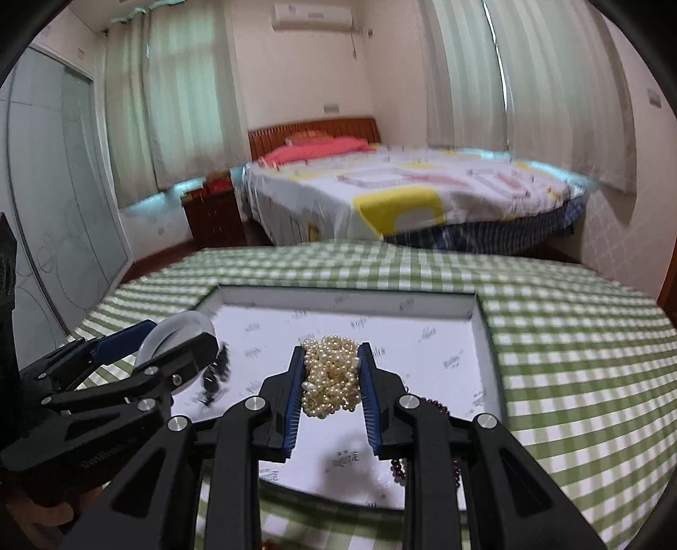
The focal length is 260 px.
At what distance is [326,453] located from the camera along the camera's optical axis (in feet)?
0.536

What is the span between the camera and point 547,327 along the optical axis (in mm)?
222

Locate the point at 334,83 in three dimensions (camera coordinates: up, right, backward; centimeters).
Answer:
(216.6, 4.0, -208.8)

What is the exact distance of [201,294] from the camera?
39.6cm

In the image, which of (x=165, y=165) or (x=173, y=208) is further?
(x=173, y=208)

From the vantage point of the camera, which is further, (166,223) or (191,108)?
(166,223)

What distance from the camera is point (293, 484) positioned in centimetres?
14.3

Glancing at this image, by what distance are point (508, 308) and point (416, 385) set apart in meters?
0.167

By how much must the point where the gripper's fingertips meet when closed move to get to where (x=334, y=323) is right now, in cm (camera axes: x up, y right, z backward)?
(-0.1, 0.3, -15.9)

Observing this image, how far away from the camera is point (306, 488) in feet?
0.461

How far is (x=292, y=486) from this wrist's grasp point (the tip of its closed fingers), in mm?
105

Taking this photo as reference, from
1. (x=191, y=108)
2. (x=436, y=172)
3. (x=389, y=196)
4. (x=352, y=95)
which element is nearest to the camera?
(x=389, y=196)

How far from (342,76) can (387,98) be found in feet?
1.828

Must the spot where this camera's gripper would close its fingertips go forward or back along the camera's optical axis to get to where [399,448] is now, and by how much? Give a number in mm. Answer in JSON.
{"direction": "back", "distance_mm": 68}

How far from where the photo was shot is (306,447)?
0.557ft

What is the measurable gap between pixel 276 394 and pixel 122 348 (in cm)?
13.7

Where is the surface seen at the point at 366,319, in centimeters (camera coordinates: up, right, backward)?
(-3.3, 4.0, -28.6)

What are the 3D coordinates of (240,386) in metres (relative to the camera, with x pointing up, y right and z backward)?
(-0.092, -0.087, -0.227)

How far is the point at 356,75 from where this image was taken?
6.873 feet

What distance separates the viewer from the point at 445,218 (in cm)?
54.1

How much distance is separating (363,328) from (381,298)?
0.127 feet

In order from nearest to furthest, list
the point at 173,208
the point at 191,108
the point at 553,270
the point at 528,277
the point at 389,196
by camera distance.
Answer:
the point at 528,277 < the point at 553,270 < the point at 389,196 < the point at 191,108 < the point at 173,208

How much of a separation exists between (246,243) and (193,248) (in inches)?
22.02

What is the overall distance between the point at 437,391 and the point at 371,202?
1.292 ft

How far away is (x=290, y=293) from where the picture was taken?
0.312 m

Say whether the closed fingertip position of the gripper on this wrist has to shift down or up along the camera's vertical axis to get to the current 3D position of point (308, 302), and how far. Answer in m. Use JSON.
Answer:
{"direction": "up", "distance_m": 0.022}

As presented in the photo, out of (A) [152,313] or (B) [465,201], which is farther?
(B) [465,201]
